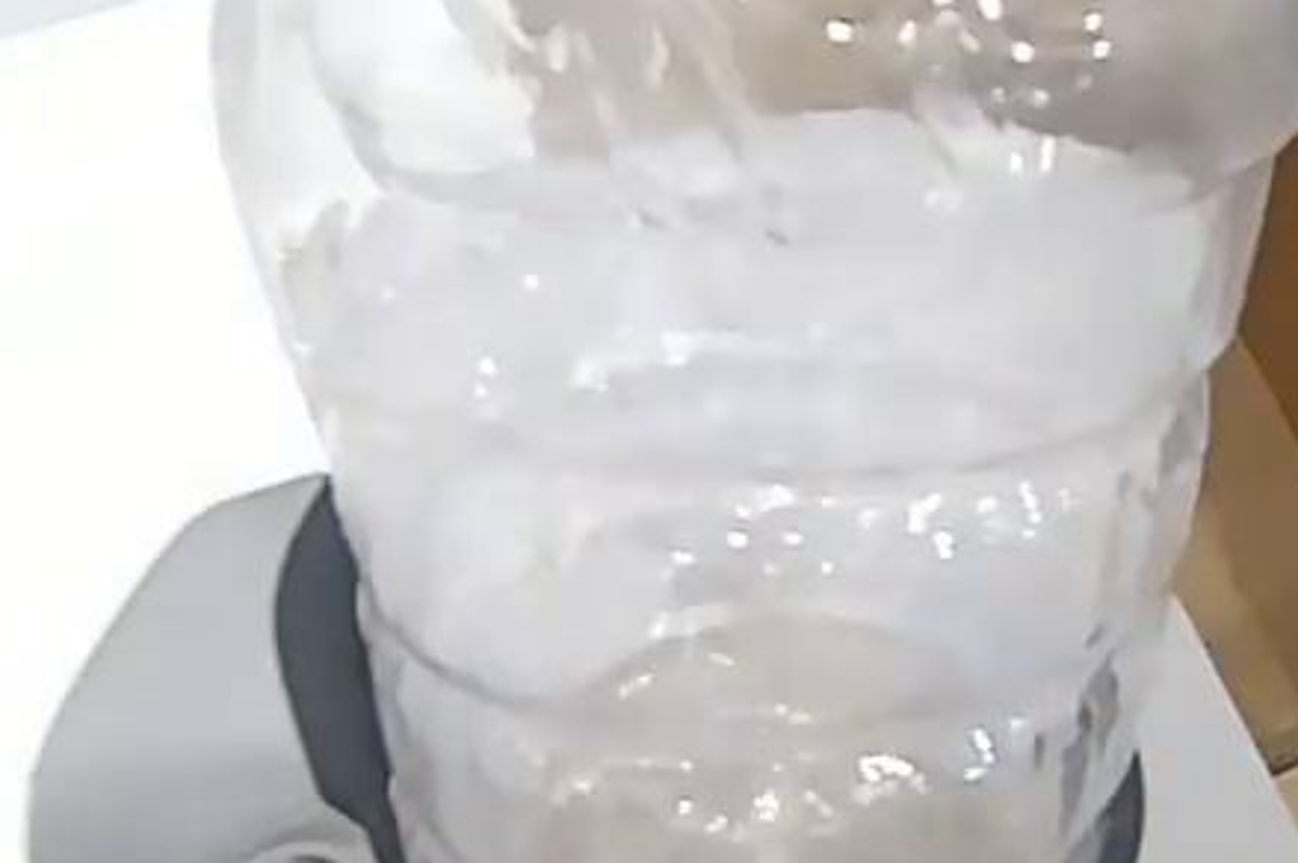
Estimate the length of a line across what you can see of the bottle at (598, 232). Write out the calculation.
True size ≈ 6.2 cm
Opposite edges: (228, 159), (1217, 354)
Apparent size = sqrt((1217 - 228)^2 + (354 - 159)^2) = 1008 px
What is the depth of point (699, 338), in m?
0.078
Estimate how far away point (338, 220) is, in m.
0.080
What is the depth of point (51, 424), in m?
0.538
